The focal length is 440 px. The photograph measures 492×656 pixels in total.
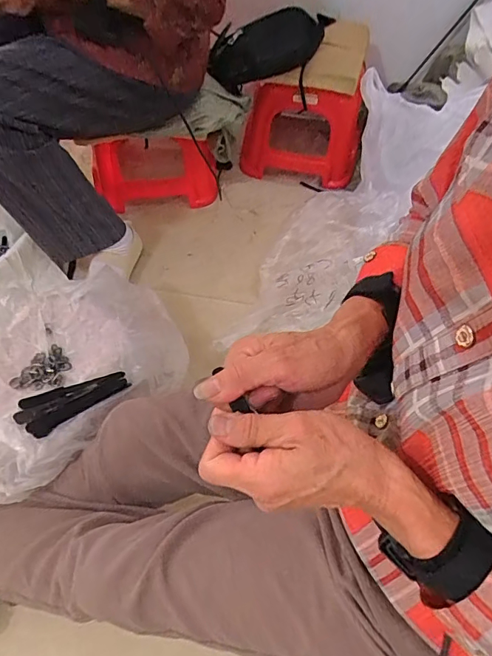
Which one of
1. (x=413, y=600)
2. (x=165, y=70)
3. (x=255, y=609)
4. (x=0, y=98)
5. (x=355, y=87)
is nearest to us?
(x=413, y=600)

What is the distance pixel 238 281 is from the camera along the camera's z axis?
1.05m

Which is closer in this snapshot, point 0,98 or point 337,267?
point 0,98

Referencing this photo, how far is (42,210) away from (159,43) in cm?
36.2

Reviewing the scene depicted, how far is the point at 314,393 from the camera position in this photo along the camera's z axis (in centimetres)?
31.7

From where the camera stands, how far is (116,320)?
71.8 centimetres

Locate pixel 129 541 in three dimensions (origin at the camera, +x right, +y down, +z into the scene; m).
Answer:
(-0.127, 0.232, 0.484)

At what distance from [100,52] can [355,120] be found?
724 millimetres

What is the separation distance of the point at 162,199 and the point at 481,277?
3.342 feet

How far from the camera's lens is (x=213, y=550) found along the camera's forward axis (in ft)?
1.48

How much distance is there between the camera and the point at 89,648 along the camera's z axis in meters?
0.66

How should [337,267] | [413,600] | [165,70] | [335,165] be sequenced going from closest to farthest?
[413,600] → [165,70] → [337,267] → [335,165]

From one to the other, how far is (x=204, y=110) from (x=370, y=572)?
3.044 ft

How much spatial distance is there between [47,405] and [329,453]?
48.9 cm

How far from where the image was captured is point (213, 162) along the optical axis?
1.24 metres

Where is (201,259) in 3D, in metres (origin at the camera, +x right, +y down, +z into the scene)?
(-0.110, -0.169, 1.089)

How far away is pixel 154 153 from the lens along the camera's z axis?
1.20 meters

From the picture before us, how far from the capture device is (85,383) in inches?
25.85

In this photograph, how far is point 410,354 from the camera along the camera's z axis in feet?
0.95

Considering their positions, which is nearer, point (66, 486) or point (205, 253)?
point (66, 486)

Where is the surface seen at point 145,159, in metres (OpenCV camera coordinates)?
(-0.277, -0.466, 1.216)

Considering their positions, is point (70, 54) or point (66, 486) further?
point (70, 54)

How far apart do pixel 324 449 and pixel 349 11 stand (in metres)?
1.42
